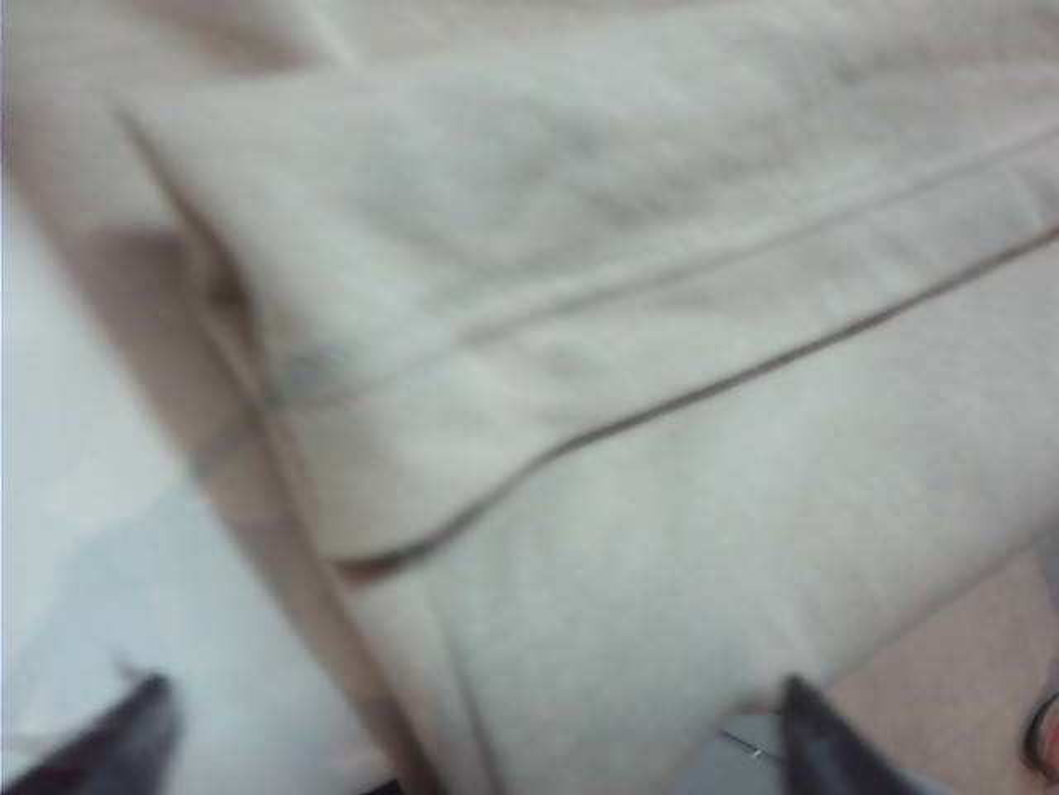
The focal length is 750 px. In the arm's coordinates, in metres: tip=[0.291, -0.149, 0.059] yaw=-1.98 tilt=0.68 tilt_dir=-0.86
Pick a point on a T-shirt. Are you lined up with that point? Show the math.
T-shirt: pixel (662, 356)
Where the gripper would land, going straight down: (448, 674)
Error right in the image ≈ 0.039 m
Error up in the image ≈ 0.050 m
Image right, in the arm's axes = (cos(yaw), sin(yaw)) = (cos(-1.98), sin(-1.98)) = (-0.398, -0.917)
Image up, in the arm's axes = (-sin(yaw), cos(yaw)) = (0.917, -0.398)
Move = error right × image right + error up × image up = 0.039 × (-0.398, -0.917) + 0.050 × (0.917, -0.398) = (0.030, -0.056) m
New position = tip + move = (0.291, -0.149) + (0.030, -0.056) = (0.321, -0.205) m
Length of the move = √(0.030² + (-0.056)²) = 0.064 m
Lined up (within 0.02 m)? 0.064 ≥ 0.02, so no
